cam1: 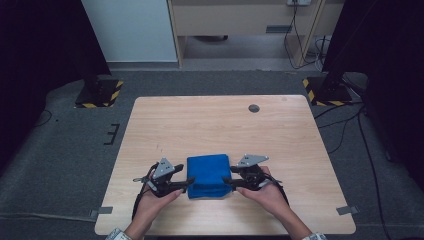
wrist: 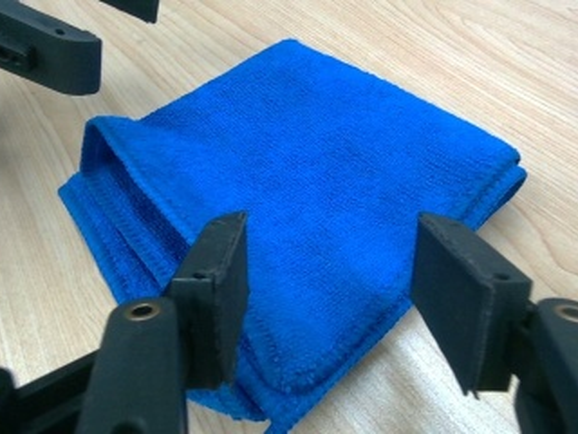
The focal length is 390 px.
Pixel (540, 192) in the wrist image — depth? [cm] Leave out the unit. 16.6
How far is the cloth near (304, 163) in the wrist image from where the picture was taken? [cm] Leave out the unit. 17.3
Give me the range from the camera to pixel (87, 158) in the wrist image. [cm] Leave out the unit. 17.3
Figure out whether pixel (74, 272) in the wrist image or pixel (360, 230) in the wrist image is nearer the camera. pixel (360, 230) in the wrist image
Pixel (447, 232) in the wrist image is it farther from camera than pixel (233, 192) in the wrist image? no
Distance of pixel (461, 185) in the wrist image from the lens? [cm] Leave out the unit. 14.4
